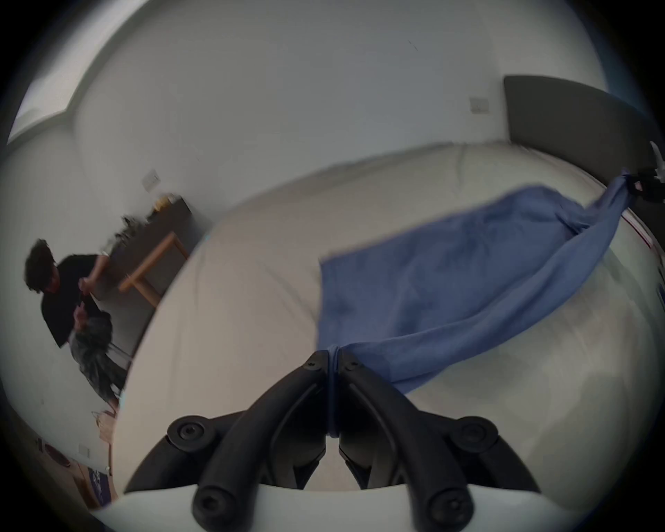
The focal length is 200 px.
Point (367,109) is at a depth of 32in.
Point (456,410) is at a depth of 6in.
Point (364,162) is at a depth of 35in.
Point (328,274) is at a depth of 14in.
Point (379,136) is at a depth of 36in.
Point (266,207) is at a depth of 32in.
